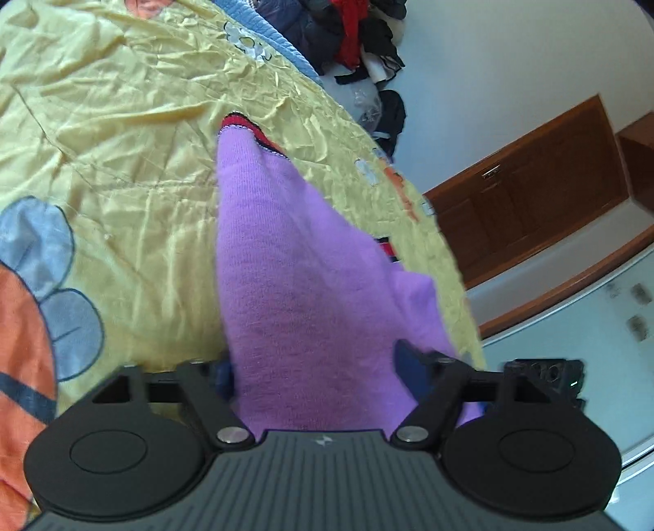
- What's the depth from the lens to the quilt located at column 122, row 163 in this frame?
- 5.2 inches
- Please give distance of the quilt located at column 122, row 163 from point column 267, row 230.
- 3.6 inches
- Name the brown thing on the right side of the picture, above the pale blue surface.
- Wooden furniture with a panelled door
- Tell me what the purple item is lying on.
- The purple item is lying on a yellow bedspread with a flower pattern.
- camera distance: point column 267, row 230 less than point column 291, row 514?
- no
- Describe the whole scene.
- A black gripper reaches in from the bottom of the picture toward a piece of purple fabric spread on a yellow, flower-patterned bedspread. A pile of dark, red and white clothes or fabric sits near the top. On the right are a pale wall, brown wooden furniture and a light blue surface.
